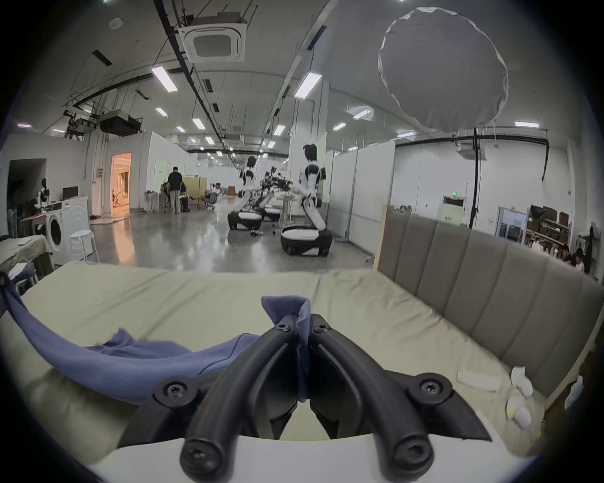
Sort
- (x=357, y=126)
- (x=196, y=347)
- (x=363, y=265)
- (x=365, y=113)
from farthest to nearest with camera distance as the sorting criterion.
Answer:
(x=357, y=126)
(x=365, y=113)
(x=363, y=265)
(x=196, y=347)

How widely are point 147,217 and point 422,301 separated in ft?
21.868

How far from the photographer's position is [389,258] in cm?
87.8

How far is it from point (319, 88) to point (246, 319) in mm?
7398

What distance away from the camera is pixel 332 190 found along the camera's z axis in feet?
13.396

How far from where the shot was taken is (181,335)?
1.203 ft

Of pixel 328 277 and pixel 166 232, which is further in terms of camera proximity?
pixel 166 232

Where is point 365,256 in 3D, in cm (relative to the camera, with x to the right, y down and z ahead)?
(101.9, 23.6, 274.2)

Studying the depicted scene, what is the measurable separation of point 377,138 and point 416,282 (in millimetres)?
9612

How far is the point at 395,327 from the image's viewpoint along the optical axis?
49.1 centimetres

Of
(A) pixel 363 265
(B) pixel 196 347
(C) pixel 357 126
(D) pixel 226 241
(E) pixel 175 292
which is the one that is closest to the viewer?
(B) pixel 196 347

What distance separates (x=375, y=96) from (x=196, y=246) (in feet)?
25.751

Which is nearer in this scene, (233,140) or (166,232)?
(166,232)

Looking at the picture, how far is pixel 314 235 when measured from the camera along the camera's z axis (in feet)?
7.977

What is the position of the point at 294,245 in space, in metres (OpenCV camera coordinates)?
(-0.103, 0.056, 2.424)

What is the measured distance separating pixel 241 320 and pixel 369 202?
2.760m

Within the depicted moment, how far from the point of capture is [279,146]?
24.194ft

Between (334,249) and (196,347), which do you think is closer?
(196,347)

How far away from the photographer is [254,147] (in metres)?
7.411

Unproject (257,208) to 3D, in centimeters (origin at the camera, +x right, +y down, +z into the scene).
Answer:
(-117.9, -87.5, 465.3)

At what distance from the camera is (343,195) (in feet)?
11.699

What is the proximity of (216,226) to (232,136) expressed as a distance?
18.325 feet

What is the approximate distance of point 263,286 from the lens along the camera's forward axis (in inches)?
27.75
